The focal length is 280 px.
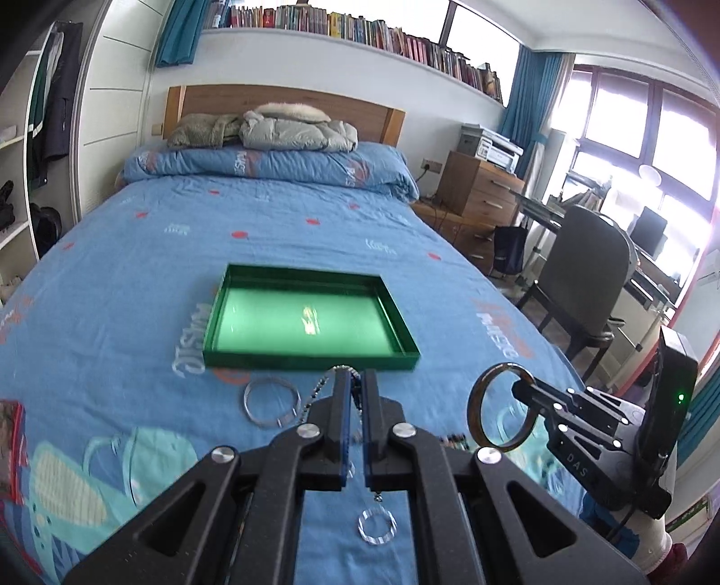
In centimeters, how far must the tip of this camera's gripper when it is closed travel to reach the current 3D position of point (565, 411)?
16.9

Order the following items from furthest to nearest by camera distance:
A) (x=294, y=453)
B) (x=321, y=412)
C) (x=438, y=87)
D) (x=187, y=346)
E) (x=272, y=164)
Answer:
(x=438, y=87) > (x=272, y=164) > (x=187, y=346) > (x=321, y=412) > (x=294, y=453)

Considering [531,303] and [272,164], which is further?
[531,303]

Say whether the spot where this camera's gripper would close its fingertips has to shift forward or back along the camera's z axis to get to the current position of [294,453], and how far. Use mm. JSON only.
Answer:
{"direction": "back", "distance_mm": 68}

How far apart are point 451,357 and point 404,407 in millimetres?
149

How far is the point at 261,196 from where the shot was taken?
93.3 cm

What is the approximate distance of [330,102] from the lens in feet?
4.585

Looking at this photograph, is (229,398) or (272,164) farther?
(272,164)

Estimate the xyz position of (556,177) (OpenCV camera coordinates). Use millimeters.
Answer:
(1568, -989, 1577)

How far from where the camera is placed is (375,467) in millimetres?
63

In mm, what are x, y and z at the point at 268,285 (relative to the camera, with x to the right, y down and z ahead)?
(-164, -34, 498)

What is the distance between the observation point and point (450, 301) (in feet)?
2.022

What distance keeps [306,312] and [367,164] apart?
3.674 feet

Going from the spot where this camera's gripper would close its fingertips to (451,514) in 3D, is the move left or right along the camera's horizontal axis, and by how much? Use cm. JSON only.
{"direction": "right", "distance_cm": 2.0}

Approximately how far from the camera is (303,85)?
1321mm

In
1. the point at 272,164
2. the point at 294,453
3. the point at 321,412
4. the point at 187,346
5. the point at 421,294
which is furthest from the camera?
the point at 272,164

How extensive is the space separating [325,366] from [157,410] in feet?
0.755

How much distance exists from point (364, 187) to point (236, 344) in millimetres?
1199

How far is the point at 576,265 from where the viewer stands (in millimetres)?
857

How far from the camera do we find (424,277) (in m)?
0.690

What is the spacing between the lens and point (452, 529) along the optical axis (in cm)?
3.8

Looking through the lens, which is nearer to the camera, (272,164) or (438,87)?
(272,164)

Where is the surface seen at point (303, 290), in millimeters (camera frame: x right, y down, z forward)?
(-97, -23, 507)

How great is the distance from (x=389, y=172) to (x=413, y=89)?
83.2 centimetres

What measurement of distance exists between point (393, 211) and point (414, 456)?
47.86 inches

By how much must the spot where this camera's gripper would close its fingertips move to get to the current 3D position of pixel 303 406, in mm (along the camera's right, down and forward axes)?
(-64, 91, 186)

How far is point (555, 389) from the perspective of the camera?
0.600ft
